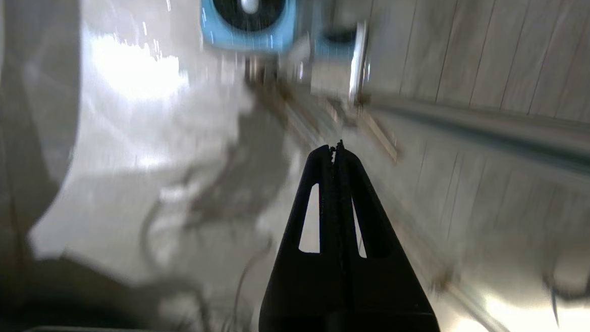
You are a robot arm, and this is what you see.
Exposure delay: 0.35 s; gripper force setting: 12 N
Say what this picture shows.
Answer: A black gripper reaches into a blurry scene with a shiny pale surface, a blue object with a dark round area, and a grey surface with plank-like lines.
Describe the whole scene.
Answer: A black, tapering gripper with cut-out openings rises from the bottom of the frame, with a blurry background behind it. On the left is a pale, glossy surface with bright reflections and dark shadows, and on the right is a grey surface with lines like planks and a long bar running across it. Near the top is a light blue object with a dark round area and a pale spot in it.
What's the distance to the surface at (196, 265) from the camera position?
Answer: ~58.9 centimetres.
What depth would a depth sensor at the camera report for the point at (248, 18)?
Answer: ~35.6 centimetres.
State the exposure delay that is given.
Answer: 0.35 s
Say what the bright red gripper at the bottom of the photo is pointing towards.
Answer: The gripper is black, not red, and its tip points up towards the blurry objects near the top of the photo.
